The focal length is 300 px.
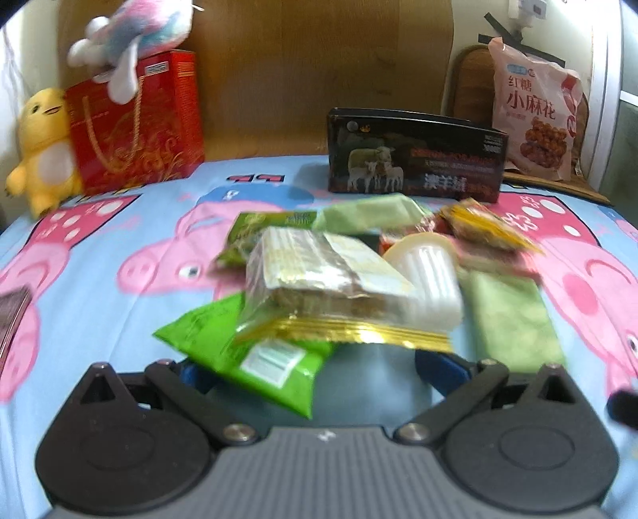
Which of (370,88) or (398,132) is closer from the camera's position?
(398,132)

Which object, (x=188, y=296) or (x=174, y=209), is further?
(x=174, y=209)

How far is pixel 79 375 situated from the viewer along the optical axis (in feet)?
0.408

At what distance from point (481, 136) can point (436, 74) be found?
0.712ft

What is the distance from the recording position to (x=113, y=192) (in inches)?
14.08

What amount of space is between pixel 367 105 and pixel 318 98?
8.2 cm

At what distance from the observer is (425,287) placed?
14.0 centimetres

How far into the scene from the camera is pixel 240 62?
0.366 m

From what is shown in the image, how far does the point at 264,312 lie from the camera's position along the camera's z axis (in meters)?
0.120

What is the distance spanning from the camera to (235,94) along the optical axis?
1.318 ft

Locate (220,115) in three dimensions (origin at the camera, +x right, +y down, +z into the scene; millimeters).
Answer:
(-176, -265, 423)

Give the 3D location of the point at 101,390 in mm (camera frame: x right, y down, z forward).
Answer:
(-72, 37, 70)

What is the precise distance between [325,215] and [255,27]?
0.378 meters

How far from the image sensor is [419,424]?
62 millimetres

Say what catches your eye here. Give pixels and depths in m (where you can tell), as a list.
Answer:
- red gift bag (136, 124): 0.308 m
- pale green packet (514, 315): 0.138 m
- yellow plush (44, 148)
- pink plush (132, 40)
- black box (415, 160): 0.278 m
- orange packet (483, 228): 0.162 m

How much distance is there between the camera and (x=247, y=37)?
0.338m

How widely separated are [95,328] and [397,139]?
305mm

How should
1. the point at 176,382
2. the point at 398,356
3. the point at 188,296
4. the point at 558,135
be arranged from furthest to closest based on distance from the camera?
1. the point at 558,135
2. the point at 188,296
3. the point at 398,356
4. the point at 176,382
